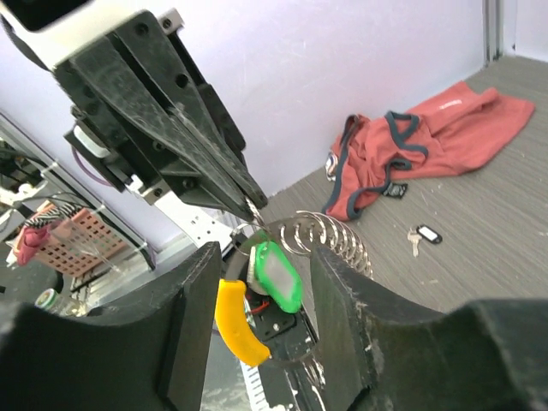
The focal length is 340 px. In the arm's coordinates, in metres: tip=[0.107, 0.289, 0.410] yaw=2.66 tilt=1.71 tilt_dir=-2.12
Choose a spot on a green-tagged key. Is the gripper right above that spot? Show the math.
Green-tagged key: pixel (280, 271)
Spot straight below the gripper: (280, 271)
Offset right in the picture ≈ -0.001 m
Offset up in the picture ≈ 0.003 m
Picture right, in the arm's axes = (cos(yaw), sin(yaw)) = (cos(2.66), sin(2.66)) = (-0.886, 0.463)
Picture up, in the arm's axes = (-sin(yaw), cos(yaw)) = (-0.463, -0.886)
Move = offset right · picture right + offset up · picture up = -0.001 · (-0.886, 0.463) + 0.003 · (-0.463, -0.886) = (-0.001, -0.003) m
Goal = tip + move = (0.107, 0.289) + (-0.001, -0.003) = (0.106, 0.286) m
Length of the move = √((-0.001)² + (-0.003)²) = 0.003 m
Lined up (within 0.02 m)? 0.003 < 0.02, so yes
